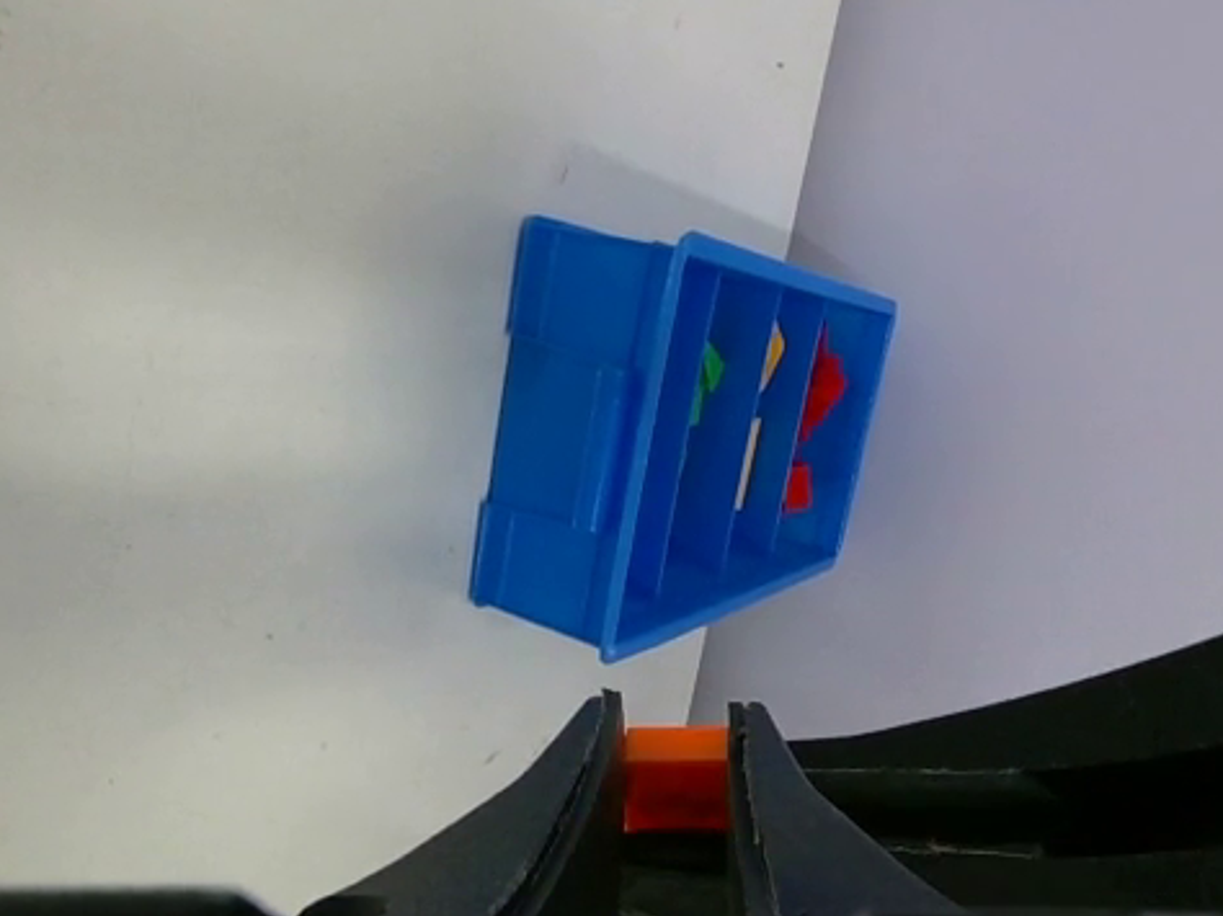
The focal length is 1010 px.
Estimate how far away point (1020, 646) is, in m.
0.752
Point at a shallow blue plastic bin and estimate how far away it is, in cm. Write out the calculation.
Location: (620, 540)
Edges: (654, 642), (712, 239)
Size in pixels = sqrt((712 - 654)**2 + (642 - 239)**2) = 407 px
Physical size ~ 19.5 cm
Distance = focal length * physical size / size in pixels = 1010 * 19.5 / 407 = 48.4 cm
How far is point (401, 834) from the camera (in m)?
0.510
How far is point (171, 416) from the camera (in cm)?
32.5
